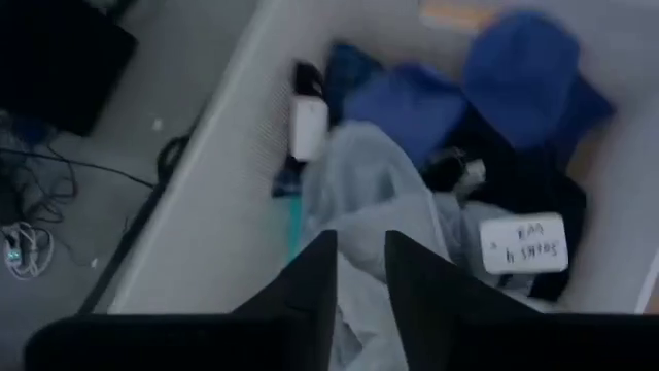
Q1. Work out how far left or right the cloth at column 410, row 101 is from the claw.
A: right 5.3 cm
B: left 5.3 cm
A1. A: right 5.3 cm

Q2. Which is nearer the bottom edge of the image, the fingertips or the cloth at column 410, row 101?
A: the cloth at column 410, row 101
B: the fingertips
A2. B: the fingertips

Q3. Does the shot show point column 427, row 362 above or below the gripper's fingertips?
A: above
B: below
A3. B: below

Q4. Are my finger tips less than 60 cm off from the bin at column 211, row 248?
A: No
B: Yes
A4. B: Yes

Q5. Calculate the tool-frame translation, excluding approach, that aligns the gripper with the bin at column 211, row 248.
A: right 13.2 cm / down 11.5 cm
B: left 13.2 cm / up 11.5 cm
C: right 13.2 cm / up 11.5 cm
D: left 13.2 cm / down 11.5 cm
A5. D: left 13.2 cm / down 11.5 cm

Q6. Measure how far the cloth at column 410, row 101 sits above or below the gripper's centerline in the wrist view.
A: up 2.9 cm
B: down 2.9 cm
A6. A: up 2.9 cm

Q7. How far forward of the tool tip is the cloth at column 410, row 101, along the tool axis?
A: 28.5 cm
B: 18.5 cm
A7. B: 18.5 cm

